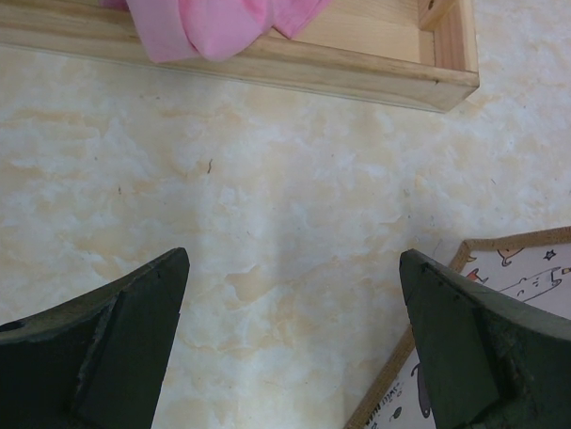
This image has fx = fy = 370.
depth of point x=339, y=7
38.8 centimetres
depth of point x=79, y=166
30.7 centimetres
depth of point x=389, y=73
32.9 centimetres
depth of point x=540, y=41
44.6 centimetres
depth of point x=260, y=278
31.6 centimetres
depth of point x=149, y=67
33.8 centimetres
